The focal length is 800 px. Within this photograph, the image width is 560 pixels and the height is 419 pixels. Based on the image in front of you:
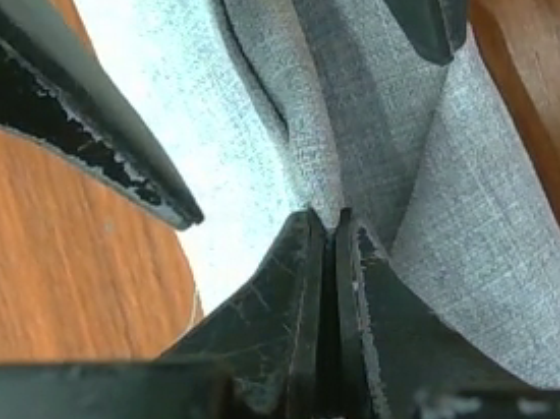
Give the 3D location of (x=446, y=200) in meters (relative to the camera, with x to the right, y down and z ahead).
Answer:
(0.037, -0.002, 0.174)

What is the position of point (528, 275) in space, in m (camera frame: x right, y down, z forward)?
(0.053, 0.014, 0.168)

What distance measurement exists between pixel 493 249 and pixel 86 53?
0.098 meters

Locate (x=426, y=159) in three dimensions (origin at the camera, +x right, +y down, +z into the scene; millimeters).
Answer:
(33, -11, 178)

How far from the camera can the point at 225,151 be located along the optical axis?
180 millimetres

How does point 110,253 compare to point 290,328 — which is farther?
point 110,253

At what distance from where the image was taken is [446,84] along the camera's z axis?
0.576 feet

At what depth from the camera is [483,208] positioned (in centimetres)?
17.1

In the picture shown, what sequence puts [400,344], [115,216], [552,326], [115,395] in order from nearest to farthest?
[115,395] < [400,344] < [552,326] < [115,216]

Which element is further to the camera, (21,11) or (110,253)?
(110,253)

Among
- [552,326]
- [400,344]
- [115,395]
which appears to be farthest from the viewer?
[552,326]

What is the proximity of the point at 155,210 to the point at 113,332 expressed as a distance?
141 mm

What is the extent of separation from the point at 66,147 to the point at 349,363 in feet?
0.151

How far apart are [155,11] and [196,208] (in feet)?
0.256

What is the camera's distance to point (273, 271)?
11.2 centimetres

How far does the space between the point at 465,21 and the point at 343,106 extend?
5.9 cm

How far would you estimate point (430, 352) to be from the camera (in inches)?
3.29

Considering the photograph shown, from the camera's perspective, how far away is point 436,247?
6.89 inches

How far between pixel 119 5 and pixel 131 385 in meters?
0.175

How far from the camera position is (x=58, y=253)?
26.1 centimetres

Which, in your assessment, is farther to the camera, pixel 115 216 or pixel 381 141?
pixel 115 216

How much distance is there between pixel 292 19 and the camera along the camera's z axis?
174 millimetres

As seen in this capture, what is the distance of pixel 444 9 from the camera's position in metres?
0.121
